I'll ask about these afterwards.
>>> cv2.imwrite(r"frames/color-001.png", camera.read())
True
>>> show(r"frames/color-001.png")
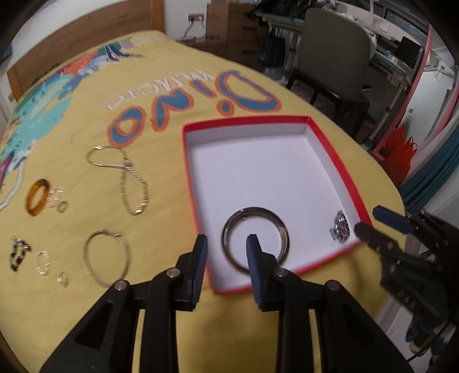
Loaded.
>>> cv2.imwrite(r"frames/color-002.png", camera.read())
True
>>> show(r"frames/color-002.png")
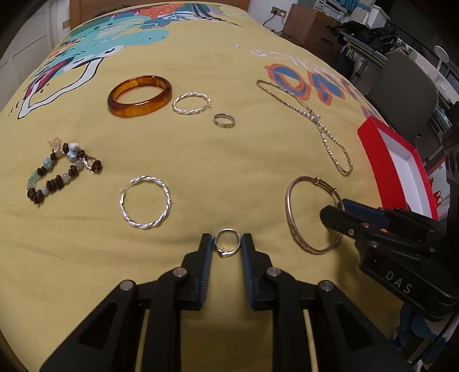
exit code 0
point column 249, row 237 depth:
111 mm
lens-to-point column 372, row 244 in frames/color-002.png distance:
76 mm
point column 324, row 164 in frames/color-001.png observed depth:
243 mm
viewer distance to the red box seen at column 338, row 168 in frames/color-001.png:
215 mm
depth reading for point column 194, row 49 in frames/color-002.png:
244 mm
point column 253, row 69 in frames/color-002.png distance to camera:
228 mm
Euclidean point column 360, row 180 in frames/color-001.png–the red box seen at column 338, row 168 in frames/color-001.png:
84 mm
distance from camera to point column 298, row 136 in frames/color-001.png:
275 mm
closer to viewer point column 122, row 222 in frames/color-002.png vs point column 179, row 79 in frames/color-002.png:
Point column 122, row 222 in frames/color-002.png
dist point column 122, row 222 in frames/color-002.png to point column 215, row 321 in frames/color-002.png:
89 mm
